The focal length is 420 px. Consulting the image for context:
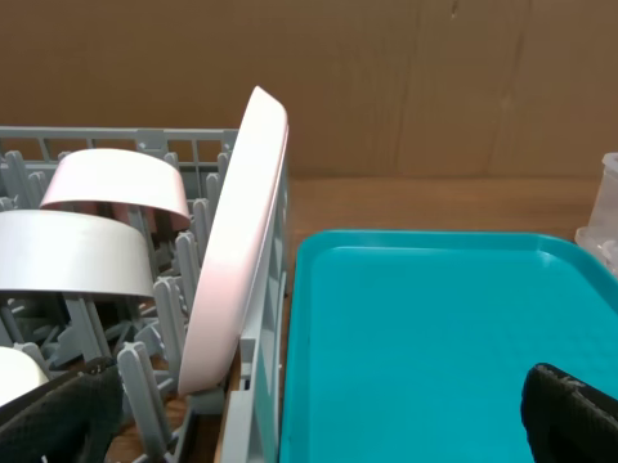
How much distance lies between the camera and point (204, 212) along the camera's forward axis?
0.33 metres

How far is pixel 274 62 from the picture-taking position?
538mm

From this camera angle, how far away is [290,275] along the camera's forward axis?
40.9cm

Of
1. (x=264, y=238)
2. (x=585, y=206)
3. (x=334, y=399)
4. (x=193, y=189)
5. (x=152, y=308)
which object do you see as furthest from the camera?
(x=585, y=206)

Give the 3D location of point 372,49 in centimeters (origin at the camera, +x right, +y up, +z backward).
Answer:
(8.2, 23.3, -53.2)

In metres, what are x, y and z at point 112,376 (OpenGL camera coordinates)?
(-0.043, -0.032, -0.093)

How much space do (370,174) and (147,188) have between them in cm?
37.1

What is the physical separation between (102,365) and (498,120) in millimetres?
621

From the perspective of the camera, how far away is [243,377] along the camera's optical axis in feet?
0.65

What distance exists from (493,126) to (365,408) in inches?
18.67

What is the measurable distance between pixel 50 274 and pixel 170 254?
17.6 centimetres

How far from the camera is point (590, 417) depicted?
0.07 metres

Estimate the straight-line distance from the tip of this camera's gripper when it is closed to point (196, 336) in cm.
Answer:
10.4

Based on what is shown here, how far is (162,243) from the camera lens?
0.40 meters

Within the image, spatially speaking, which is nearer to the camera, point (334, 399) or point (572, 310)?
point (334, 399)

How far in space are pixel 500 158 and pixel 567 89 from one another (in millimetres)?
126

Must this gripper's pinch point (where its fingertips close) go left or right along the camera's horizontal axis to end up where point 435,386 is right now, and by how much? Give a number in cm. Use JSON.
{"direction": "right", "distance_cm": 8.8}

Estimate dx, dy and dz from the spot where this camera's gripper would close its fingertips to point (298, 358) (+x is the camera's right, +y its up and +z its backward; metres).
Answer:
(-0.011, -0.059, -0.210)

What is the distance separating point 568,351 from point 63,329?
1.279ft

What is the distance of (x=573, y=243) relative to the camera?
434 millimetres

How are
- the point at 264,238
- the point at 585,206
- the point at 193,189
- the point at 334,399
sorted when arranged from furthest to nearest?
1. the point at 585,206
2. the point at 193,189
3. the point at 334,399
4. the point at 264,238

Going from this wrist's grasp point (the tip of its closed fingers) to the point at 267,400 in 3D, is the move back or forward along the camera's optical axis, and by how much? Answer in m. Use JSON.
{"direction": "forward", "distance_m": 0.110}

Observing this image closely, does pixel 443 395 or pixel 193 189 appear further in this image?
pixel 193 189

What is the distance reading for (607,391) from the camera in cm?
29.0

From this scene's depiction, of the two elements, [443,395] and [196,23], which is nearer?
[443,395]

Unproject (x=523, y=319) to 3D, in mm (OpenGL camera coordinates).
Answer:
(186, -77, -355)

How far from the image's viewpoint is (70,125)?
1.893ft
